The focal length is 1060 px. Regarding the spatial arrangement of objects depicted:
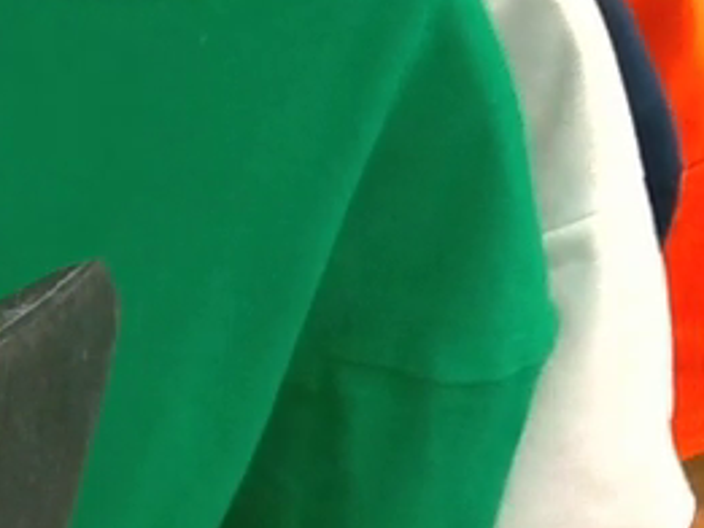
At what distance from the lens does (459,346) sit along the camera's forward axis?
0.880 feet

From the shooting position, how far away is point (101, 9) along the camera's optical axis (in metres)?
0.26

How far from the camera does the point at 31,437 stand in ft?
0.40

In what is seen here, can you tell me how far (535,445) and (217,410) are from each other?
0.09 meters

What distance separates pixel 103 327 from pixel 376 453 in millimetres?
162

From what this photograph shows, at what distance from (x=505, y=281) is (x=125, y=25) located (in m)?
0.11

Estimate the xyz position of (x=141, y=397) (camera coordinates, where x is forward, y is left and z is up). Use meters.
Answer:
(0.282, 0.054, -0.034)

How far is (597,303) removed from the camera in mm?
276

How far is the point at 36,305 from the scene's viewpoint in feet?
0.41

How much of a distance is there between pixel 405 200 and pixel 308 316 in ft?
0.17

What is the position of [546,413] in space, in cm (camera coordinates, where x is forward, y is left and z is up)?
(29.4, -5.4, -4.1)

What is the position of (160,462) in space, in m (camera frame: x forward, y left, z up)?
(0.285, 0.050, -0.051)

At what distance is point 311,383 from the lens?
304 mm

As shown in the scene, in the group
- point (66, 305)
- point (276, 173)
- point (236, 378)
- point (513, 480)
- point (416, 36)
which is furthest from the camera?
point (513, 480)

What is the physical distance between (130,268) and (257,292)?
0.118ft

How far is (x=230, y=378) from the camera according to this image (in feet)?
0.90

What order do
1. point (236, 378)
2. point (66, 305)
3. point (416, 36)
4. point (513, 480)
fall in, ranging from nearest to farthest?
point (66, 305) < point (416, 36) < point (236, 378) < point (513, 480)

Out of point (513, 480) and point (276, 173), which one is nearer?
point (276, 173)

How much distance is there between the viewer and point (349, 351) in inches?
11.38

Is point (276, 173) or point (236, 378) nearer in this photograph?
point (276, 173)

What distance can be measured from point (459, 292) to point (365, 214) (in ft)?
0.10

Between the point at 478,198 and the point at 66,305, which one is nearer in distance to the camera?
the point at 66,305

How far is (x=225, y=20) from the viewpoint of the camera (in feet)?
0.80
